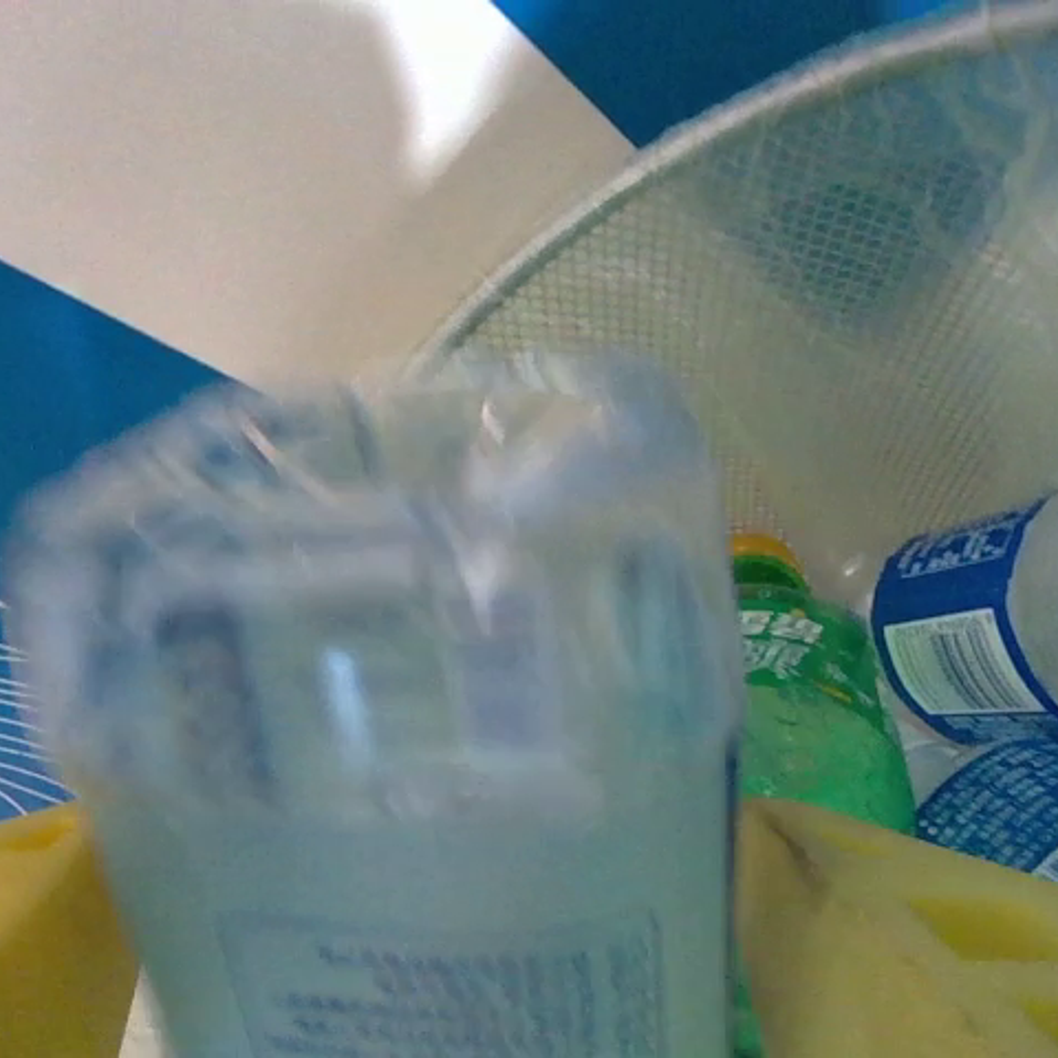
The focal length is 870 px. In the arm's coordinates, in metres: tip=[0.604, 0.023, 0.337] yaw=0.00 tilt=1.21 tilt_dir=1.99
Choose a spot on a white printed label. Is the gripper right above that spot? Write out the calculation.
White printed label: at (951, 660)
Going straight down, the gripper lands at: (442, 838)
Gap right in the picture ≈ 0.017 m
Gap up in the picture ≈ 0.059 m
Picture right, in the arm's axes = (cos(yaw), sin(yaw)) = (cos(0.00), sin(0.00)) = (1.000, 0.000)
Picture up, in the arm's axes = (-sin(yaw), cos(yaw)) = (0.000, 1.000)
Move = gap right × picture right + gap up × picture up = 0.017 × (1.000, 0.000) + 0.059 × (0.000, 1.000) = (0.017, 0.059) m
Goal = tip + move = (0.604, 0.023) + (0.017, 0.059) = (0.621, 0.082) m
Distance to move = √(0.017² + 0.059²) = 0.061 m
Lined up (within 0.02 m)? 0.061 ≥ 0.02, so no
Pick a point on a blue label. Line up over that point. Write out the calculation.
Blue label: at (1039, 805)
Going straight down, the gripper lands at: (442, 838)
Gap right in the picture ≈ 0.026 m
Gap up in the picture ≈ 0.023 m
Picture right, in the arm's axes = (cos(yaw), sin(yaw)) = (cos(0.00), sin(0.00)) = (1.000, 0.000)
Picture up, in the arm's axes = (-sin(yaw), cos(yaw)) = (0.000, 1.000)
Move = gap right × picture right + gap up × picture up = 0.026 × (1.000, 0.000) + 0.023 × (0.000, 1.000) = (0.026, 0.023) m
Goal = tip + move = (0.604, 0.023) + (0.026, 0.023) = (0.630, 0.046) m
Distance to move = √(0.026² + 0.023²) = 0.035 m
Lined up before the move (within 0.02 m)? 0.035 ≥ 0.02, so no
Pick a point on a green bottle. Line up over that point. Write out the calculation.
Green bottle: at (818, 743)
Going straight down, the gripper lands at: (442, 838)
Gap right in the picture ≈ 0.000 m
Gap up in the picture ≈ 0.033 m
Picture right, in the arm's axes = (cos(yaw), sin(yaw)) = (cos(0.00), sin(0.00)) = (1.000, 0.000)
Picture up, in the arm's axes = (-sin(yaw), cos(yaw)) = (0.000, 1.000)
Move = gap right × picture right + gap up × picture up = 0.000 × (1.000, 0.000) + 0.033 × (0.000, 1.000) = (0.000, 0.033) m
Goal = tip + move = (0.604, 0.023) + (0.000, 0.033) = (0.604, 0.056) m
Distance to move = √(0.000² + 0.033²) = 0.033 m
Lined up before the move (within 0.02 m)? 0.033 ≥ 0.02, so no
